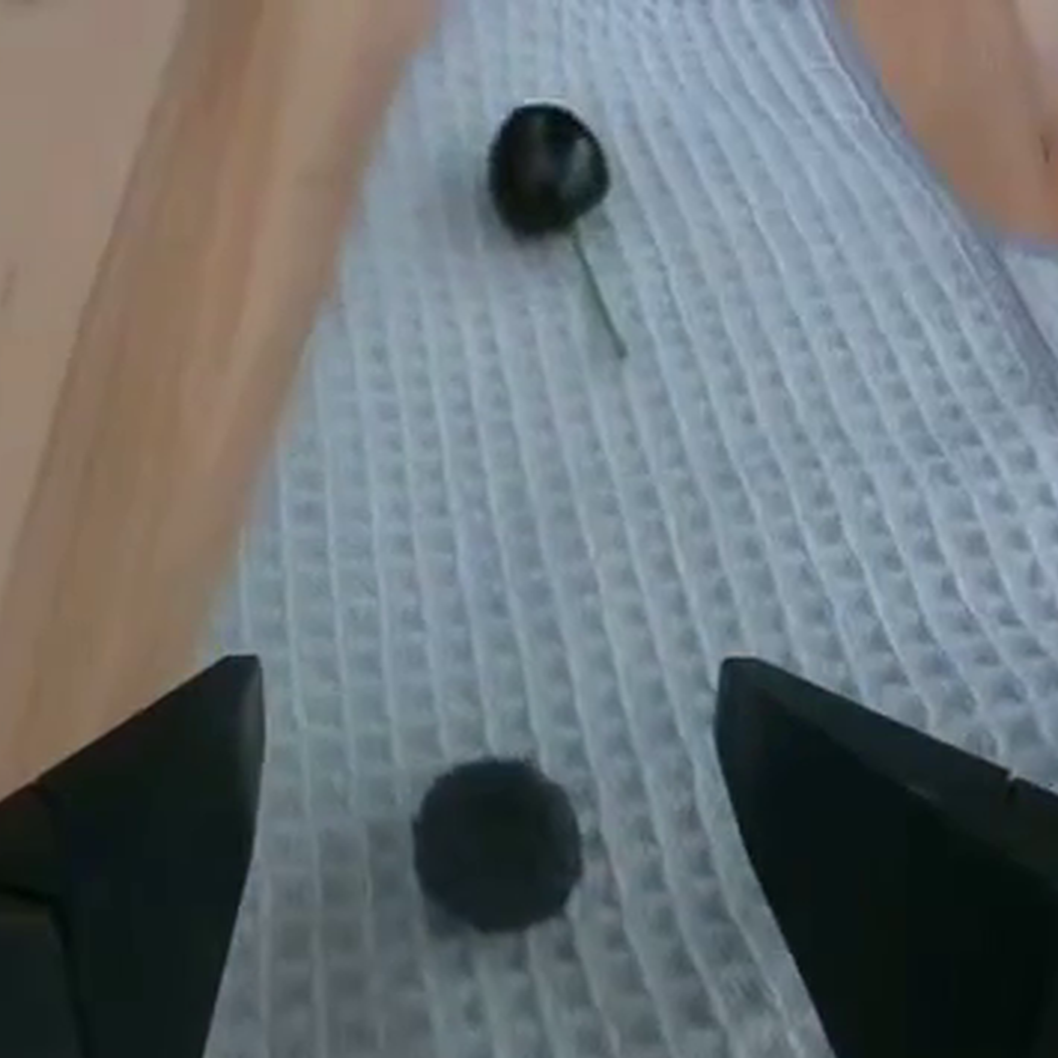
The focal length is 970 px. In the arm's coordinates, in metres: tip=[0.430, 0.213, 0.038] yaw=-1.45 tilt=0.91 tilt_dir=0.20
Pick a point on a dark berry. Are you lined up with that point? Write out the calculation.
Dark berry: pixel (496, 844)
Going straight down, the gripper lands at: (522, 759)
Offset right in the picture: about -0.004 m
Offset up in the picture: about -0.012 m
Picture right, in the arm's axes = (cos(yaw), sin(yaw)) = (cos(-1.45), sin(-1.45)) = (0.121, -0.993)
Picture up, in the arm's axes = (-sin(yaw), cos(yaw)) = (0.993, 0.121)
Move = offset right * picture right + offset up * picture up = -0.004 * (0.121, -0.993) + (-0.012) * (0.993, 0.121) = (-0.012, 0.003) m
Goal = tip + move = (0.430, 0.213) + (-0.012, 0.003) = (0.418, 0.216) m
Length of the move = sqrt((-0.012)^2 + 0.003^2) = 0.012 m
Lined up (within 0.02 m)? 0.012 < 0.02, so yes
